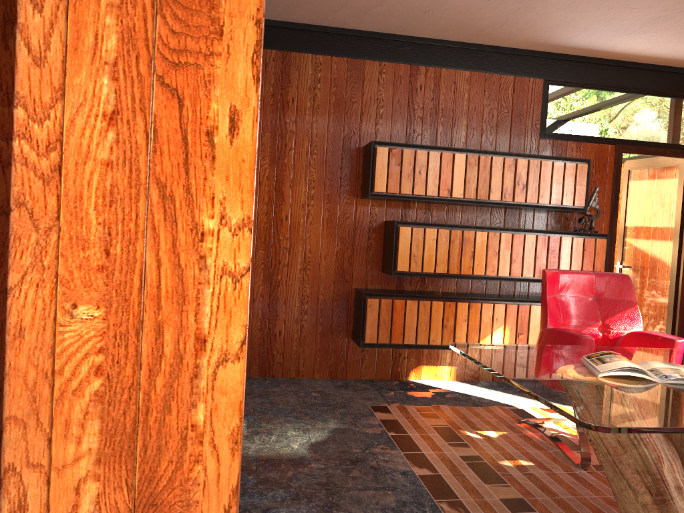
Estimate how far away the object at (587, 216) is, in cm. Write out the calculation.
Edge pixels: (596, 186), (591, 232)
True size: about 35.2 cm
Size in the image = sqrt((596 - 591)^2 + (232 - 186)^2) = 46 px
Focal length: about 590 px
Distance = focal length * true size / size in the image = 590 * 35.2 / 46 = 451.5 cm
